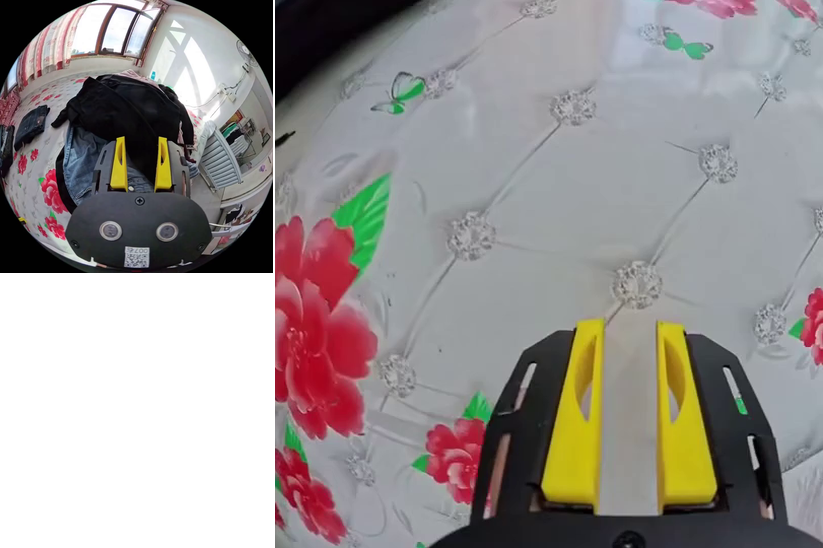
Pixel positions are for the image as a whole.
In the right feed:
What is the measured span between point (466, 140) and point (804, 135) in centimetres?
27.8

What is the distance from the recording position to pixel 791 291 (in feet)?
0.540

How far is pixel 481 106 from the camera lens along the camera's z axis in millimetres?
199

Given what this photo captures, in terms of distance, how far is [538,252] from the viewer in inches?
7.29

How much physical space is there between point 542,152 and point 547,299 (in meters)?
0.098

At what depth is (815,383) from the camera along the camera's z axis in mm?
152

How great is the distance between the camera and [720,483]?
47 millimetres

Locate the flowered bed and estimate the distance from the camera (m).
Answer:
(601,163), 0.186 m

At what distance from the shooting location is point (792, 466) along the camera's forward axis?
14.7 cm

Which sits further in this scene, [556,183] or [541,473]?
[556,183]

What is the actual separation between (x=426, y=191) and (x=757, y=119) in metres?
0.259

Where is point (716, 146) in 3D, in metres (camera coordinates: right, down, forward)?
(0.116, -0.101, 0.179)

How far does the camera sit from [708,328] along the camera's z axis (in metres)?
0.167

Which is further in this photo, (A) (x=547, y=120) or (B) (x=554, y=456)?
(A) (x=547, y=120)

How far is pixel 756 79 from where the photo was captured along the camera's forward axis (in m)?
0.181

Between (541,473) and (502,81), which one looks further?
(502,81)

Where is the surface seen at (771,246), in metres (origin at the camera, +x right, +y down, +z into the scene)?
(0.162, -0.028, 0.170)

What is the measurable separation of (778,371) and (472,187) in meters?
0.257
